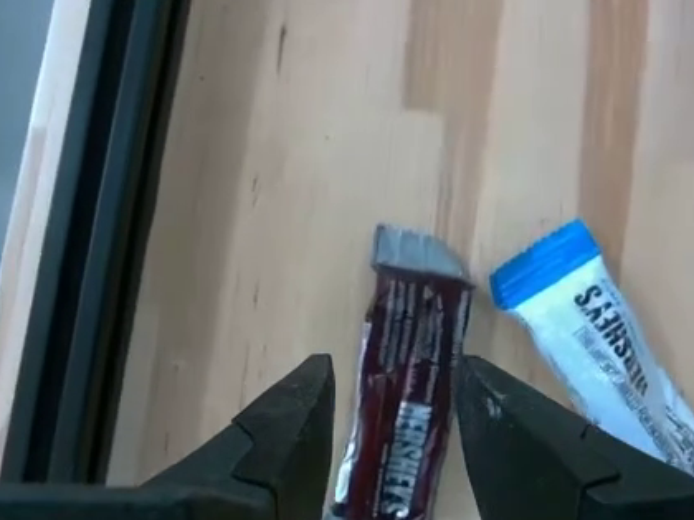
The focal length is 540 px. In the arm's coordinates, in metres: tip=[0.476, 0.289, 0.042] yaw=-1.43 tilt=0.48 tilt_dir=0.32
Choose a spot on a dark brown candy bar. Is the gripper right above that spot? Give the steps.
Dark brown candy bar: at (402, 408)
Where the gripper would land: (402, 377)
Offset right in the picture ≈ 0.000 m
Offset up in the picture ≈ -0.008 m
Picture right, in the arm's axes = (cos(yaw), sin(yaw)) = (cos(-1.43), sin(-1.43)) = (0.140, -0.990)
Picture up, in the arm's axes = (-sin(yaw), cos(yaw)) = (0.990, 0.140)
Move = offset right × picture right + offset up × picture up = 0.000 × (0.140, -0.990) + (-0.008) × (0.990, 0.140) = (-0.008, -0.001) m
New position = tip + move = (0.476, 0.289) + (-0.008, -0.001) = (0.468, 0.288) m
Distance to move = √((-0.008)² + (-0.001)²) = 0.008 m
Lined up (within 0.02 m)? 0.008 < 0.02, so yes
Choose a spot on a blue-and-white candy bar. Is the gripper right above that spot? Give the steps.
Blue-and-white candy bar: at (613, 360)
Where the gripper would land: (402, 377)
Offset right in the picture ≈ 0.053 m
Offset up in the picture ≈ 0.004 m
Picture right, in the arm's axes = (cos(yaw), sin(yaw)) = (cos(-1.43), sin(-1.43)) = (0.140, -0.990)
Picture up, in the arm's axes = (-sin(yaw), cos(yaw)) = (0.990, 0.140)
Move = offset right × picture right + offset up × picture up = 0.053 × (0.140, -0.990) + 0.004 × (0.990, 0.140) = (0.011, -0.052) m
New position = tip + move = (0.476, 0.289) + (0.011, -0.052) = (0.487, 0.237) m
Distance to move = √(0.011² + (-0.052)²) = 0.053 m
Lined up (within 0.02 m)? 0.053 ≥ 0.02, so no
